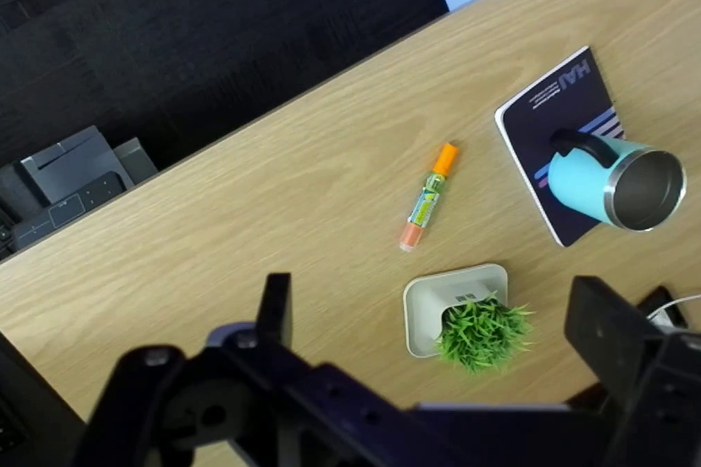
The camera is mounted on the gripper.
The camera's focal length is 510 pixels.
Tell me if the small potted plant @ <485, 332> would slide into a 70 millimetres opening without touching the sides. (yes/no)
no
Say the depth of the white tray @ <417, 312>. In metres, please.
I'd say 0.648 metres.
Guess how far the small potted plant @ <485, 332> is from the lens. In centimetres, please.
Looks like 58.2 centimetres.
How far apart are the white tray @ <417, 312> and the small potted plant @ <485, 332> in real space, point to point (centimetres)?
I get 9.5 centimetres.
